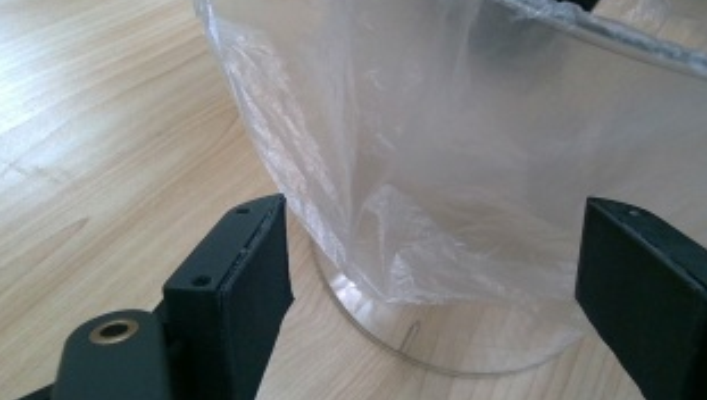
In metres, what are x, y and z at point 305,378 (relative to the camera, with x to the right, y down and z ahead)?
(-0.018, 0.068, 0.190)

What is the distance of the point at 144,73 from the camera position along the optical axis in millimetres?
285

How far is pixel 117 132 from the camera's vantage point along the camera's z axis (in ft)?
0.839

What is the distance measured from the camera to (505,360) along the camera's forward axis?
20.2 centimetres

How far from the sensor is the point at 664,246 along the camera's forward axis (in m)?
0.074

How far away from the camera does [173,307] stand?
70 mm

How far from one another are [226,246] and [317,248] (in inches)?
5.64

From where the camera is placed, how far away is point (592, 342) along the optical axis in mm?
211

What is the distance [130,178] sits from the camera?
0.785 feet

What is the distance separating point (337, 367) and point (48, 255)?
0.127 meters

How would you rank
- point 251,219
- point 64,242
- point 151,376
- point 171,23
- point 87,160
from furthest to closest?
point 171,23 → point 87,160 → point 64,242 → point 251,219 → point 151,376

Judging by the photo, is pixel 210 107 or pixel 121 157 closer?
pixel 121 157

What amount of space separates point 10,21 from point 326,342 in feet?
0.874

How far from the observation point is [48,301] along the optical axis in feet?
0.651

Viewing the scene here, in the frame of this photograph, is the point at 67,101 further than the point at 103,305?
Yes

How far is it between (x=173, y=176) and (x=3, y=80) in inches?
4.41

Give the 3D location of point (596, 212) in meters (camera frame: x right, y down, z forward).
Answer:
(0.045, 0.002, 0.088)
